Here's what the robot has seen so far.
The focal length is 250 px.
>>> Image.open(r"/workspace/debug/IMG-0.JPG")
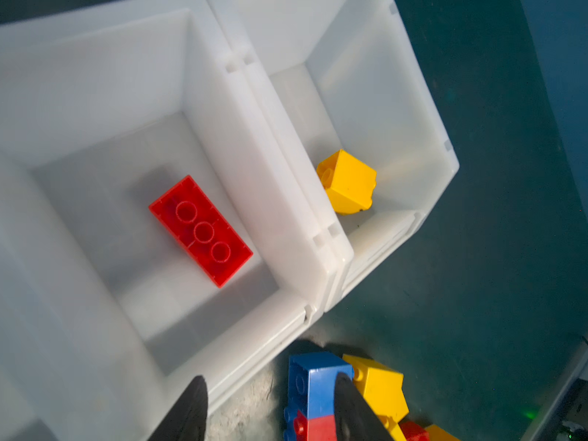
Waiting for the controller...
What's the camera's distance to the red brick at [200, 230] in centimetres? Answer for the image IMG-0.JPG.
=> 15.3
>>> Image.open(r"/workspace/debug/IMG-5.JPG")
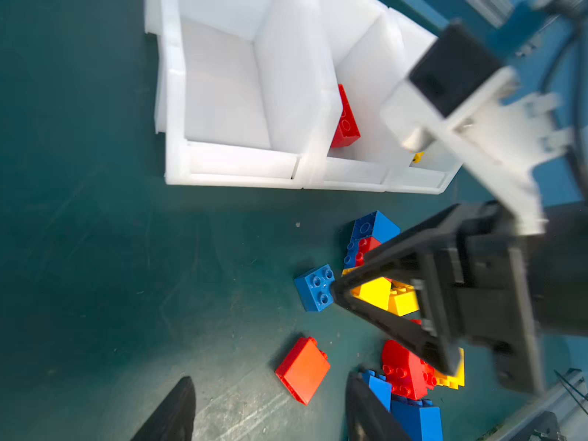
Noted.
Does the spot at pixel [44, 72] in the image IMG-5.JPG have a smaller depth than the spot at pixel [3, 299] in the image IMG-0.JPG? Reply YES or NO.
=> NO
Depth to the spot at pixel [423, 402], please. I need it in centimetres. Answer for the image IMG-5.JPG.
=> 25.5
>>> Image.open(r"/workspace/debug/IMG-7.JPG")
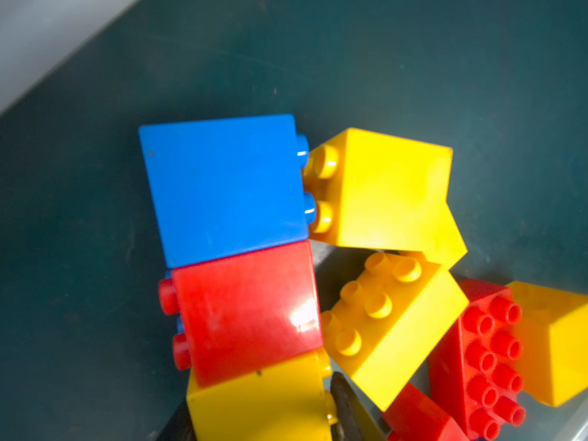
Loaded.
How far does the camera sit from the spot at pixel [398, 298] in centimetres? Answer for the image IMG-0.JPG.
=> 25.7
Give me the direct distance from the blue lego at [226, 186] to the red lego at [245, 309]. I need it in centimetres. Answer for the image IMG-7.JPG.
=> 3.1
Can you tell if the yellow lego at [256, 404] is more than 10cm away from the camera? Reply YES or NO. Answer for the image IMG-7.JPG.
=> NO
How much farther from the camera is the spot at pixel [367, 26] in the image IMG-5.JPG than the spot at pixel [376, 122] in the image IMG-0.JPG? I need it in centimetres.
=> 10.0
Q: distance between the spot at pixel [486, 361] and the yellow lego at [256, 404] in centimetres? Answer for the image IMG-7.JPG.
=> 11.2
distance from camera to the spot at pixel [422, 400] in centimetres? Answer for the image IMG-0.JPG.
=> 26.0
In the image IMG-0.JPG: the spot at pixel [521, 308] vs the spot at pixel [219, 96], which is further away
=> spot at pixel [521, 308]
